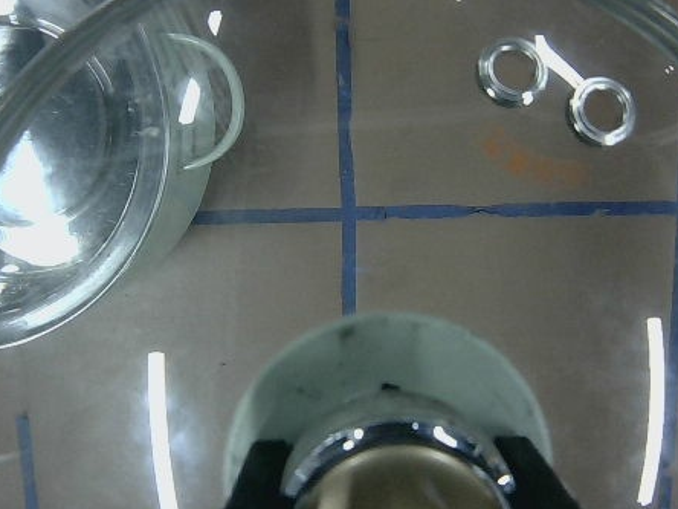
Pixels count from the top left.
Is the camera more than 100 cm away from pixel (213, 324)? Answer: nope
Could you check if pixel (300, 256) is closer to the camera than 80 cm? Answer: yep
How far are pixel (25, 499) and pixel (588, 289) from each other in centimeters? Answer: 44.0 cm
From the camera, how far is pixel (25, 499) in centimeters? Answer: 53.5 cm
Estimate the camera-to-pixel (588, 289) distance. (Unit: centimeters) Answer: 51.0 cm
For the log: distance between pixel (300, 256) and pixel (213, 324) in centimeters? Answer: 8.1 cm
